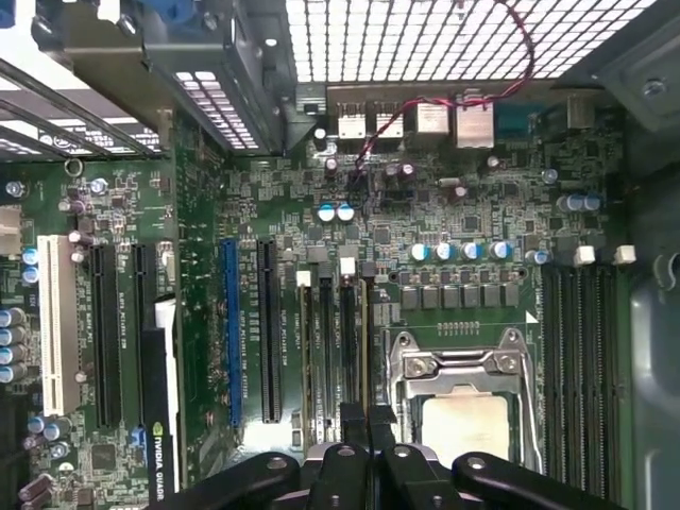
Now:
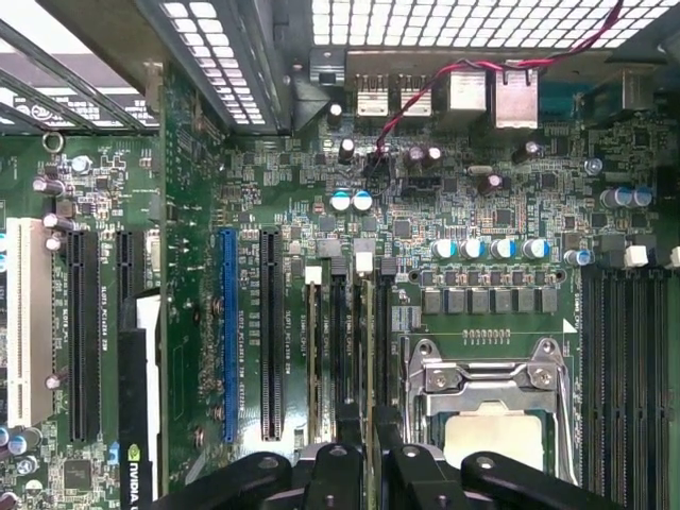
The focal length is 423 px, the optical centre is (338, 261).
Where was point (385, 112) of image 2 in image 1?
[362, 135]
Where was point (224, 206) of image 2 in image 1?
[225, 220]
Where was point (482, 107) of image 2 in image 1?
[446, 130]
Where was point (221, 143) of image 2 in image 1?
[221, 166]
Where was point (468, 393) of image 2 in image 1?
[442, 378]
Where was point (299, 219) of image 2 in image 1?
[290, 229]
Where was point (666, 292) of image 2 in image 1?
[615, 286]
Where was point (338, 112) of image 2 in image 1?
[322, 135]
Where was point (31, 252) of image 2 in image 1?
[59, 264]
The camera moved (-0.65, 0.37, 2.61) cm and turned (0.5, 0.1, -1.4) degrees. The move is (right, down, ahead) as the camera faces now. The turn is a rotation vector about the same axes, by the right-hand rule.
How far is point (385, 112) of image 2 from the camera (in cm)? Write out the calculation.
Match in image 1: (362, 135)
Lens distortion: small
Without the rotation = (362, 135) rotated by (-0.5, -0.1, 1.4) degrees = (364, 140)
Disparity in y = 140 - 112 = 28 px
Pixels from centre = 140 - 261 = -121 px
Depth = (focal length × move down - pixels from centre × move ahead) / disparity = (423 × 0.37 - (-121) × 2.61) / 28 = (156.51 - (-315.81)) / 28 = 472.32 / 28 = 16.9 cm
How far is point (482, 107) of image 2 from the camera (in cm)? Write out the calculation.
Match in image 1: (446, 130)
Lens distortion: small
Without the rotation = (446, 130) rotated by (-0.5, -0.1, 1.4) degrees = (448, 137)
Disparity in x = 448 - 482 = -34 px
Pixels from centre = 448 - 338 = 110 px
Depth = (focal length × move right - pixels from centre × move ahead) / disparity = (423 × (-0.65) - 110 × 2.61) / (-34) = (-274.95 - 287.1) / (-34) = -562.05 / (-34) = 16.5 cm
